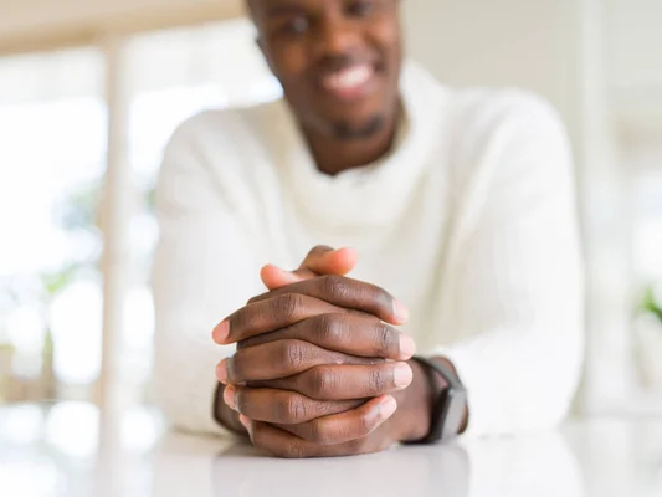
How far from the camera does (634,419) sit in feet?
4.42

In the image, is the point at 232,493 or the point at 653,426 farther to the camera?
the point at 653,426

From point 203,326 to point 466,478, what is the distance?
445mm

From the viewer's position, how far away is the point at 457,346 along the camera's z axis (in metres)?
0.81

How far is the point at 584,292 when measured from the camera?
1.51 meters

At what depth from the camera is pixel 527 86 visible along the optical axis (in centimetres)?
161

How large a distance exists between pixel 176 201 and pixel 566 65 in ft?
2.92

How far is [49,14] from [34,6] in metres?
0.09

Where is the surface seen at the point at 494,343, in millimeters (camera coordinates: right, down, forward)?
(175, 101, 847)

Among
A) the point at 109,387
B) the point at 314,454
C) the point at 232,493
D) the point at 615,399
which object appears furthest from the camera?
the point at 109,387

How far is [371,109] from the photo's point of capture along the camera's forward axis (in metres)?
1.09

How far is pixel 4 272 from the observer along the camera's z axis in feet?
13.2

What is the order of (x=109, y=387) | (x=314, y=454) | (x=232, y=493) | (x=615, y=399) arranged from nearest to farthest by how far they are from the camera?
(x=232, y=493), (x=314, y=454), (x=615, y=399), (x=109, y=387)

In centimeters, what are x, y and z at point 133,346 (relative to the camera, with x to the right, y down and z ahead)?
(-87, 43, 352)

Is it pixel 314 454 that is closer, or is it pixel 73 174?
pixel 314 454

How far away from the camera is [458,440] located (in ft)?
2.58

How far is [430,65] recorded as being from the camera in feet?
5.56

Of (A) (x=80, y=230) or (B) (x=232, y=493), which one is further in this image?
(A) (x=80, y=230)

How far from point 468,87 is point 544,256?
76cm

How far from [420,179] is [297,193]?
0.18m

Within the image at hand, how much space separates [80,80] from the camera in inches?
153

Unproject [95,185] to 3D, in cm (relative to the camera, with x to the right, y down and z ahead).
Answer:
(-113, -30, 380)

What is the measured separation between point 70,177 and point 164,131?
0.59 metres
